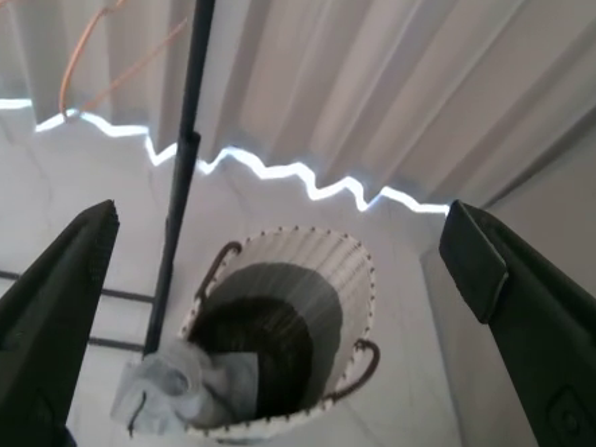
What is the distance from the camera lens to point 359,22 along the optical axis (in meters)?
1.163

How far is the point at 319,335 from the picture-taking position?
3.587 ft

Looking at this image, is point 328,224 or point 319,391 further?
point 328,224

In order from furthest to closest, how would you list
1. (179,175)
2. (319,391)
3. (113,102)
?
(113,102), (319,391), (179,175)

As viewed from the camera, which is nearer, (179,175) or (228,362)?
(179,175)

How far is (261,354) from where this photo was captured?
1196mm

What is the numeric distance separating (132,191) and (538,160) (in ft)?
4.241

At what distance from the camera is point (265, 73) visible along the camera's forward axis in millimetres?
1289

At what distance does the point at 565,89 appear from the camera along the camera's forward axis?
1.300 m

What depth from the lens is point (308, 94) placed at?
1.332 m

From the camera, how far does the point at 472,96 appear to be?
132.2 centimetres

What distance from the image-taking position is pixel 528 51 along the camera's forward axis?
1.209m

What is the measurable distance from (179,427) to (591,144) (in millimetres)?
1234

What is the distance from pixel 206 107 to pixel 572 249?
108.2cm

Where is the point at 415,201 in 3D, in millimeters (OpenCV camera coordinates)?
(434, -84, 1707)

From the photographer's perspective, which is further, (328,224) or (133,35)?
(328,224)

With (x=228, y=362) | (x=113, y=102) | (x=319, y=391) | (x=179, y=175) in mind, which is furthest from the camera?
(x=113, y=102)

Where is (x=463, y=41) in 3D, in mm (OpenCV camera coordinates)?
(427, -477, 1187)

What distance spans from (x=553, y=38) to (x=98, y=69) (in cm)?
125.7

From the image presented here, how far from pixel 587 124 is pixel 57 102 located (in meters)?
1.621

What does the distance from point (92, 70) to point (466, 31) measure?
3.507ft

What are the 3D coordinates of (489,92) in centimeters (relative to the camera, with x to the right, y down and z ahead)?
(54.2, -37.7, 131.3)

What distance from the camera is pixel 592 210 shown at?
45.45 inches
